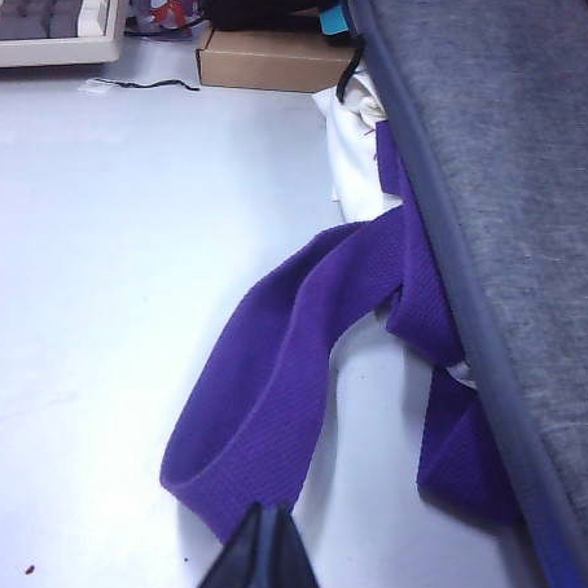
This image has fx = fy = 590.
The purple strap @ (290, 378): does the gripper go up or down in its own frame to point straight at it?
down

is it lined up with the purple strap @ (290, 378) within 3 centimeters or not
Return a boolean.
false

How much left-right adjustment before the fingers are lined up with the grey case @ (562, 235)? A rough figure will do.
right by 9 centimeters

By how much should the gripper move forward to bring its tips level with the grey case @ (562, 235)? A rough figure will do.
approx. 13 centimeters

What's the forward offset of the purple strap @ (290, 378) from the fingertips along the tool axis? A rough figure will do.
approx. 10 centimeters

